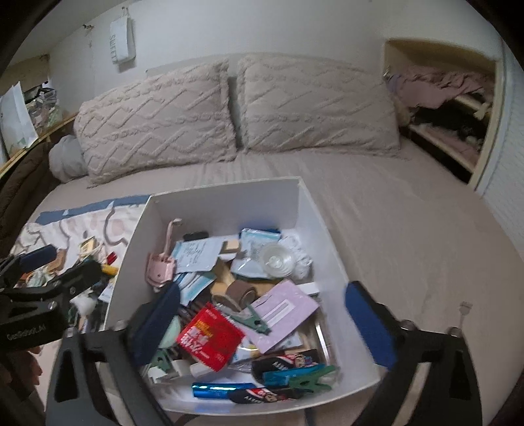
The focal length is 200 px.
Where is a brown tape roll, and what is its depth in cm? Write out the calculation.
Pixel: (239, 290)
Edge pixels: (231, 283), (253, 301)
Apparent span = sqrt((253 - 231)^2 + (301 - 283)^2) = 28 px
True span ≈ 3.7 cm
Depth = focal length * true span / apparent span = 200 * 3.7 / 28 = 26.4 cm
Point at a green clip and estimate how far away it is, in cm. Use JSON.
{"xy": [308, 383], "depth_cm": 15.6}
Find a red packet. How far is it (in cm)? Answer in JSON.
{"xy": [210, 338], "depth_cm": 19.9}
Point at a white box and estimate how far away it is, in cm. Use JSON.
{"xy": [282, 204], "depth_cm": 35.5}
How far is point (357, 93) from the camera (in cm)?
61.5
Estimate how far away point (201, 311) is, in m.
0.22
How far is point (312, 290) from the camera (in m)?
0.28
